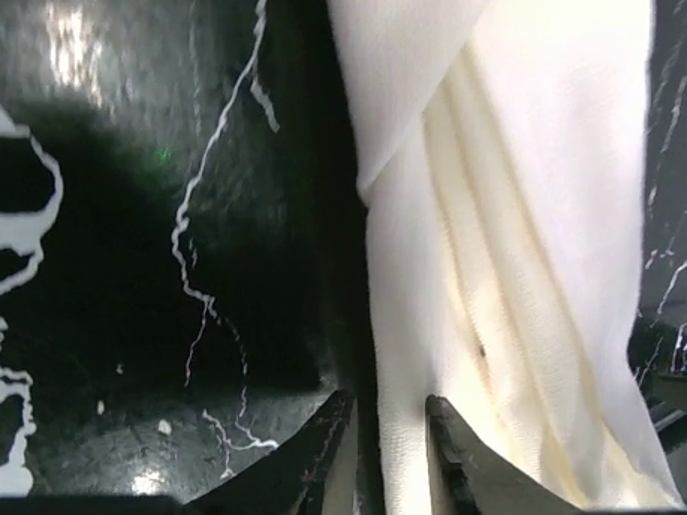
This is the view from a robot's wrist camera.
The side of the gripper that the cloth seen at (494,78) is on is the right.
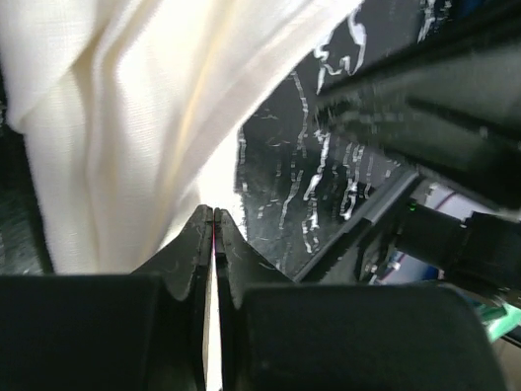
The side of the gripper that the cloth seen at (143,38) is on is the left.
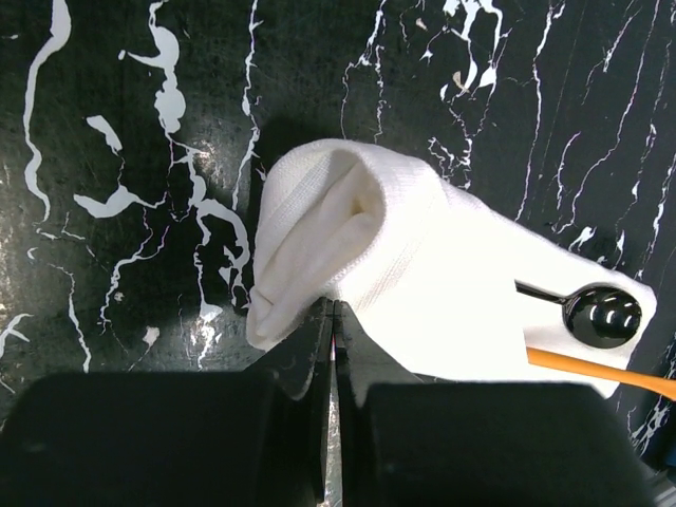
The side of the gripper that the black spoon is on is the right.
